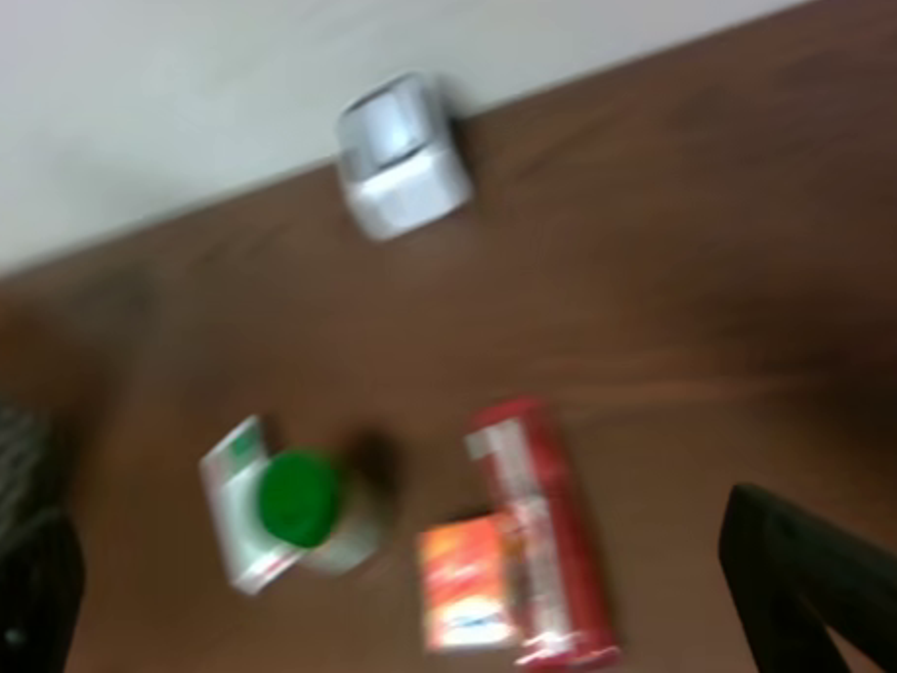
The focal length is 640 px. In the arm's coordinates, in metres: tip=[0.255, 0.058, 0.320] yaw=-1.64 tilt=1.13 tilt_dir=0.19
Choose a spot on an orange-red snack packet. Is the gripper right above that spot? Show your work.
Orange-red snack packet: pixel (468, 621)
Where the gripper would land: below the picture
Error right in the picture ≈ -0.104 m
Error up in the picture ≈ 0.051 m
Picture right, in the arm's axes = (cos(yaw), sin(yaw)) = (cos(-1.64), sin(-1.64)) = (-0.069, -0.998)
Picture up, in the arm's axes = (-sin(yaw), cos(yaw)) = (0.998, -0.069)
Move = error right × picture right + error up × picture up = -0.104 × (-0.069, -0.998) + 0.051 × (0.998, -0.069) = (0.058, 0.100) m
New position = tip + move = (0.255, 0.058) + (0.058, 0.100) = (0.313, 0.158) m
Length of the move = √(0.058² + 0.100²) = 0.116 m
Lined up (within 0.02 m)? 0.116 ≥ 0.02, so no
